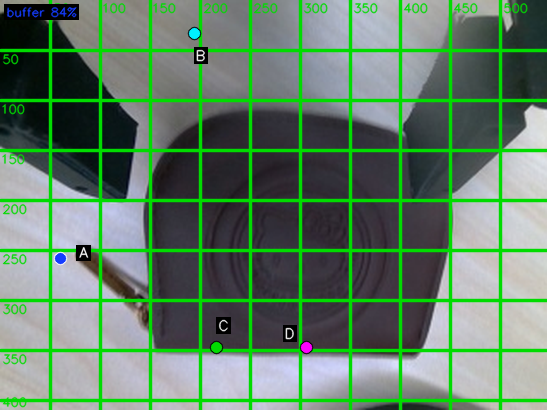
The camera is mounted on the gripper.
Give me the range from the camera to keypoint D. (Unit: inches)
5.1 inches
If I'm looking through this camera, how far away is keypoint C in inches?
5.0 inches
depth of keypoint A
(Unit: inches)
5.6 inches
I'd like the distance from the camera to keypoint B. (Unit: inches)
5.8 inches
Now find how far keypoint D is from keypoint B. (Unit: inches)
4.9 inches
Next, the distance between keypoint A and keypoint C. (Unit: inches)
2.6 inches
